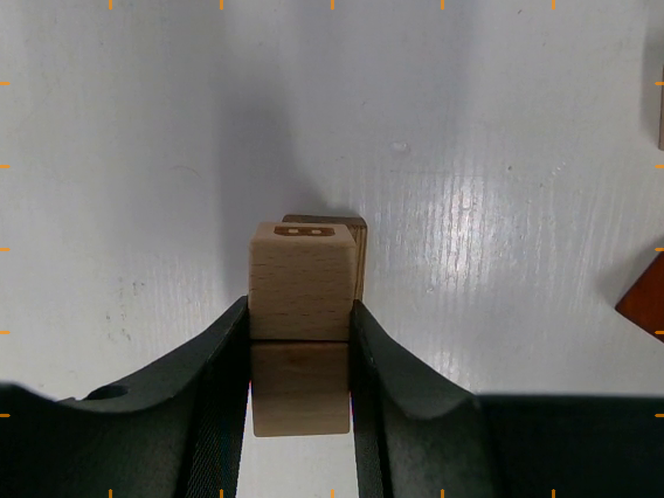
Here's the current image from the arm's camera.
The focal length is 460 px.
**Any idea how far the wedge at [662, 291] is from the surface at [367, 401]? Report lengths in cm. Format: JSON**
{"estimate_cm": 14.3}

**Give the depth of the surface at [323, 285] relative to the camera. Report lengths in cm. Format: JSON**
{"estimate_cm": 13.2}

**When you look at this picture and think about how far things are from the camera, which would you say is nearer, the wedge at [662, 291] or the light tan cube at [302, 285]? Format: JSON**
{"estimate": "light tan cube"}

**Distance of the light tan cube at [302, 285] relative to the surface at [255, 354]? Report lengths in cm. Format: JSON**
{"estimate_cm": 2.5}

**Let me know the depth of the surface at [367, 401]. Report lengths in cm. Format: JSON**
{"estimate_cm": 8.8}

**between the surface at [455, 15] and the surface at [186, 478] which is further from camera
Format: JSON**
{"estimate": "surface at [455, 15]"}

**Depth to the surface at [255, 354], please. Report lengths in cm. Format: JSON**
{"estimate_cm": 13.2}

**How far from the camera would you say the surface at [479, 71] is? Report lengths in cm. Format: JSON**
{"estimate_cm": 15.7}

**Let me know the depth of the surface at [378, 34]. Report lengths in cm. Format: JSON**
{"estimate_cm": 15.2}

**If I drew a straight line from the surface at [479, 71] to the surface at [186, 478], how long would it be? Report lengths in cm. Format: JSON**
{"estimate_cm": 14.8}

